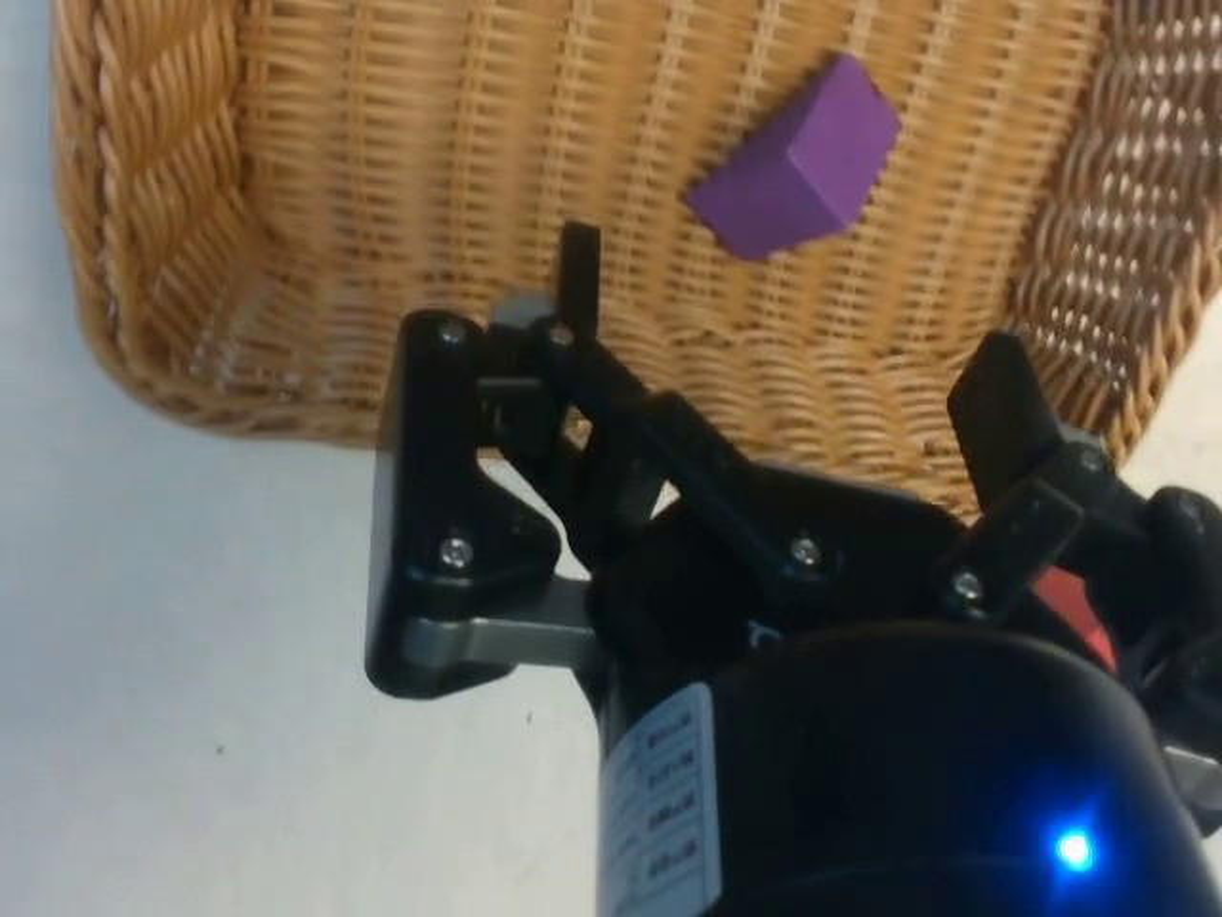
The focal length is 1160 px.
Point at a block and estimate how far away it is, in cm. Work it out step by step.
Position in the image: (799, 159)
Edge pixels: (727, 249), (885, 99)
Apparent size = √((885 - 727)² + (249 - 99)²) = 218 px
Actual size ≈ 5.9 cm
Depth = focal length × actual size / apparent size = 1160 × 5.9 / 218 = 31.4 cm
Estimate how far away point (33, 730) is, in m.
0.41
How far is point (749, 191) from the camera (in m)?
0.32
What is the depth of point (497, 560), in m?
0.14
